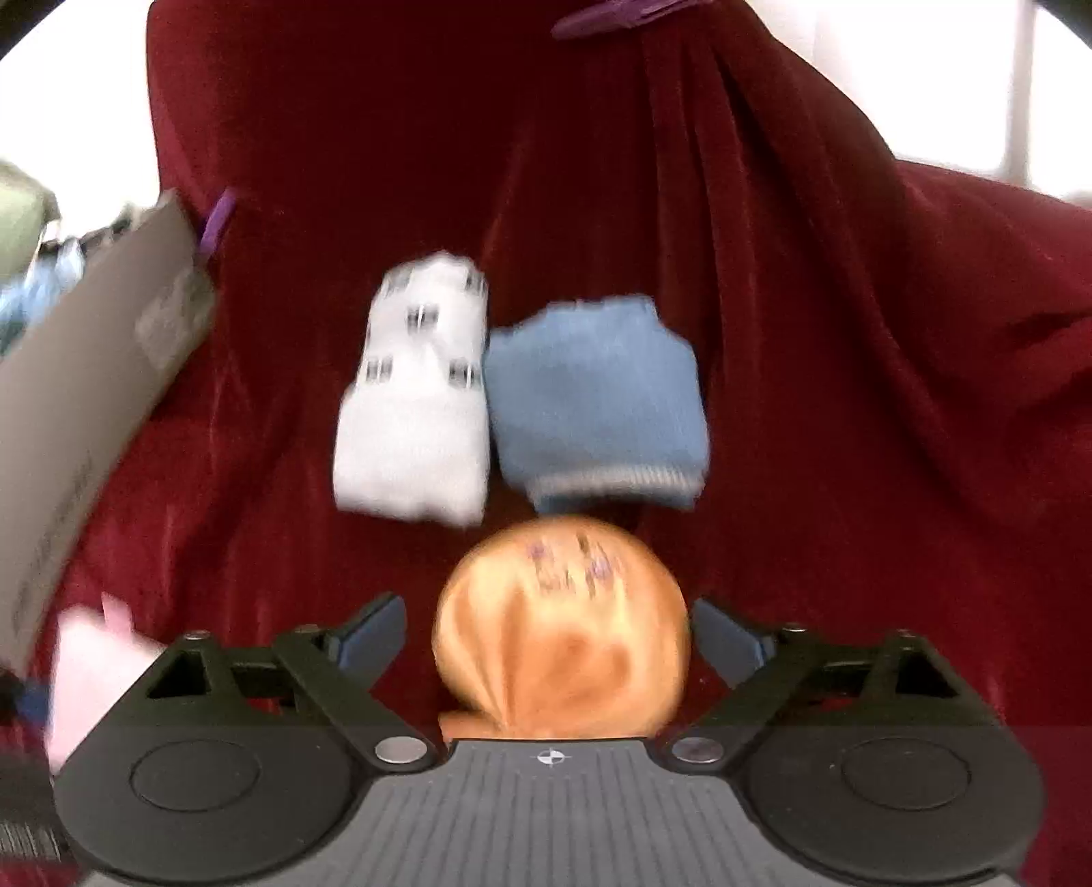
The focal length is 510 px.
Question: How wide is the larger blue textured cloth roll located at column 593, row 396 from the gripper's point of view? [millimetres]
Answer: Approx. 74 mm.

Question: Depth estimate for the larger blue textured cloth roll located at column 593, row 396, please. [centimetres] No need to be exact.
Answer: Approx. 17 cm.

